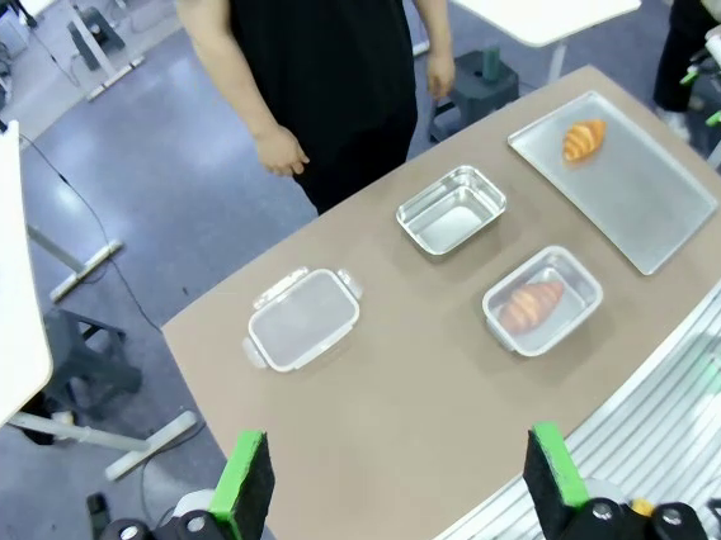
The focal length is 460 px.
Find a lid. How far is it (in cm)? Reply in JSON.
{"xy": [311, 309], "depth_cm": 80.6}
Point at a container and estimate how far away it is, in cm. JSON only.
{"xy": [554, 263], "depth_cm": 78.2}
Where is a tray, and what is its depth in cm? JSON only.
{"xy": [632, 189], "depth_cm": 86.4}
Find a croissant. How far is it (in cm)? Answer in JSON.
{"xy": [584, 138], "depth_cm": 86.6}
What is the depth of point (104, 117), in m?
2.326
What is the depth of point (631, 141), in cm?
91.2
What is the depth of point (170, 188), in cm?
206.0
